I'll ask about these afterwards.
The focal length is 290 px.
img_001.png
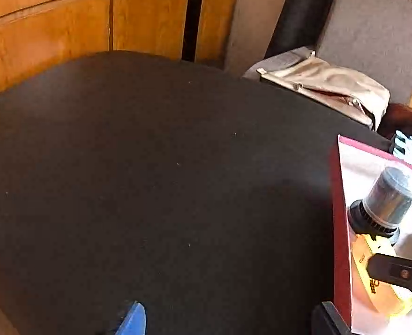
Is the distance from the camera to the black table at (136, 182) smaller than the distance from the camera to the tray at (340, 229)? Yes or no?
No
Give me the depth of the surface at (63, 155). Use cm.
33.0
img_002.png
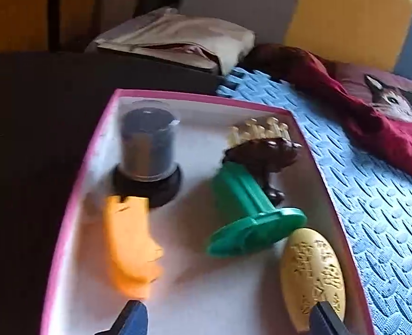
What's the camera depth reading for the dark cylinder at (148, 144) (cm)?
19.0
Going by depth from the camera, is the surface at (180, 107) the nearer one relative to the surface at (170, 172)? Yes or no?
No
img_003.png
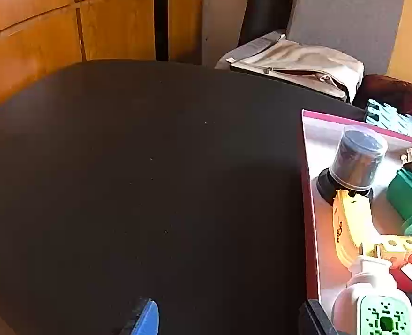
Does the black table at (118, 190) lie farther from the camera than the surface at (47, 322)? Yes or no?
Yes
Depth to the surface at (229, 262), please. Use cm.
22.2
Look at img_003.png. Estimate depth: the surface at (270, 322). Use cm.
17.9
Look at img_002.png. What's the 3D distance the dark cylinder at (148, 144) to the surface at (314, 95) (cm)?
34.1
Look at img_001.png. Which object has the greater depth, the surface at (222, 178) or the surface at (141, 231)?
surface at (222, 178)
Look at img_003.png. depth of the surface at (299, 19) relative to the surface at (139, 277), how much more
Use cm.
71.2
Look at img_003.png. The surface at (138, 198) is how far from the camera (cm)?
28.5
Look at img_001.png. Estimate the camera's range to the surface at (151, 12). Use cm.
88.7
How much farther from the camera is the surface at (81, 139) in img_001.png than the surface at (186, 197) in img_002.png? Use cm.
13.0
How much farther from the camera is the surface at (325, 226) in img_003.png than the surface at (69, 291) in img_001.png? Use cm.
3.2
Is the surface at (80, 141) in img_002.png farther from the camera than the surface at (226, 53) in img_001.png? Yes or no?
No
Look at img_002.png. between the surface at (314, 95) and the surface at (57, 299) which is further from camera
surface at (314, 95)
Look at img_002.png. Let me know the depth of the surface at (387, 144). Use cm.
32.7
